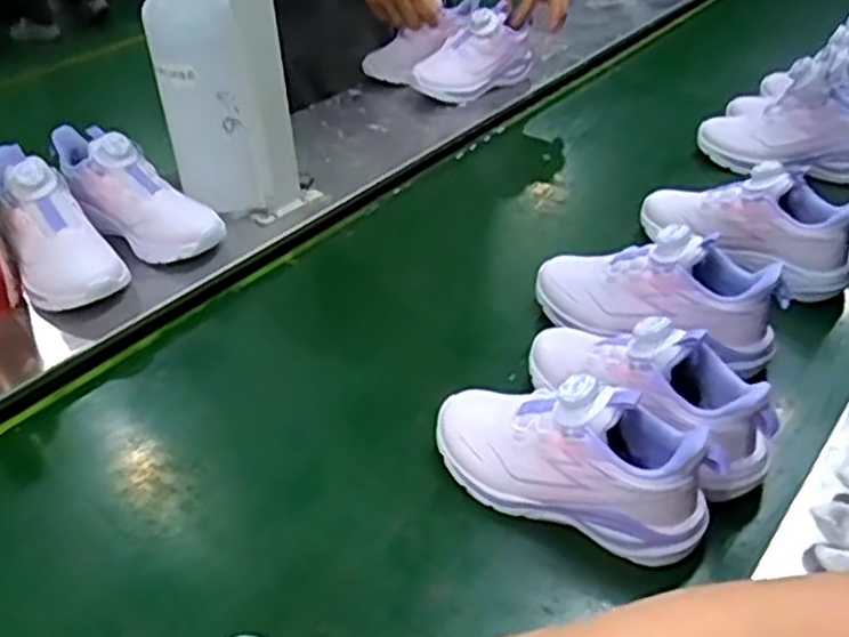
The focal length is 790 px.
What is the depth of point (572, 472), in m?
0.533
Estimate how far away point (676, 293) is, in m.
0.696
